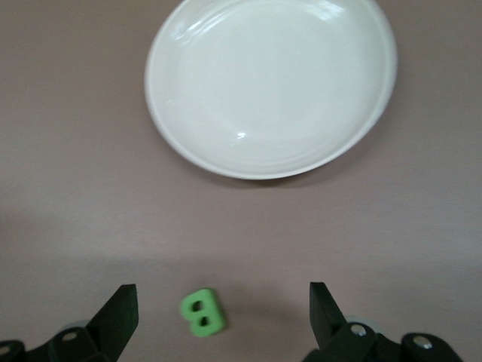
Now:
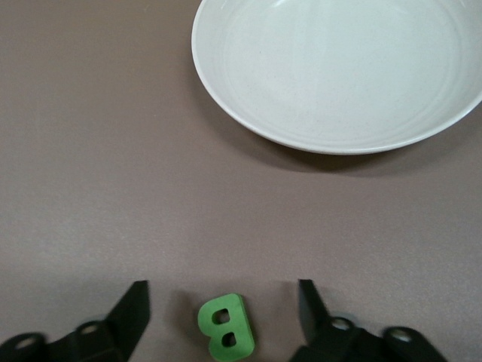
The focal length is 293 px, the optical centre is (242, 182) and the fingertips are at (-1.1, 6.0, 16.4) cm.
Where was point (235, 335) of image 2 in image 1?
[209, 318]
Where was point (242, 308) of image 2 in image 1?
[213, 299]
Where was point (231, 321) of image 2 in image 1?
[205, 308]
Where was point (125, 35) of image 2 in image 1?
[91, 79]
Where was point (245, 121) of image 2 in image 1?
[197, 160]
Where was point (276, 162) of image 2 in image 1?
[227, 183]
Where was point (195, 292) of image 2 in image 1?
[176, 290]
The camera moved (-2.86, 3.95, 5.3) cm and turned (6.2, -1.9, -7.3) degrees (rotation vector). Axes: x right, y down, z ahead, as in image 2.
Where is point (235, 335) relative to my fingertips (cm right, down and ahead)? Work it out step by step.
Match in image 1: (209, 318)
Lens distortion: small
Corrected for the turn = (209, 318) rotated by (-6.2, 1.9, 7.3) degrees = (197, 353)
Disparity in x = 197 − 235 = -38 px
Pixels from centre = 197 − 242 = -45 px
Depth = (focal length × move right − pixels from centre × move ahead) ÷ disparity = (293 × (-2.86) − (-45) × 5.3) ÷ (-38) = (-837.98 − (-238.5)) ÷ (-38) = -599.48 ÷ (-38) = 15.8 cm
Right of the camera = (x − centre x) × depth ÷ focal length = (235 − 242) × 15.8 ÷ 293 = -0.4 cm
Down from the camera = (y − centre y) × depth ÷ focal length = (335 − 182) × 15.8 ÷ 293 = 8.3 cm
From the fingertips = (right, down, depth) − fingertips = (-0.4, 8.3, 15.8) − (-1.1, 6.0, 16.4) = (0.7, 2.3, -0.6) cm
Between the fingers? no
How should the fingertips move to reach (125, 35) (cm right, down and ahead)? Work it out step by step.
Match in image 1: (91, 79)
Lens distortion: small
Corrected for the turn = (91, 79) rotated by (-6.2, 1.9, 7.3) degrees = (119, 98)
Disparity in y = 98 − 35 = 63 px
Pixels from centre = 98 − 182 = -84 px
Depth = (focal length × move down − pixels from centre × move ahead) ÷ disparity = (293 × 3.95 − (-84) × 5.3) ÷ 63 = (1157.35 − (-445.2)) ÷ 63 = 1602.55 ÷ 63 = 25.4 cm
Right of the camera ≈ -10.3 cm
Down from the camera ≈ -12.9 cm
From the fingertips = (right, down, depth) − fingertips = (-10.3, -12.9, 25.4) − (-1.1, 6.0, 16.4) = (-9.2, -18.9, 9.0) cm
Between the fingers? no
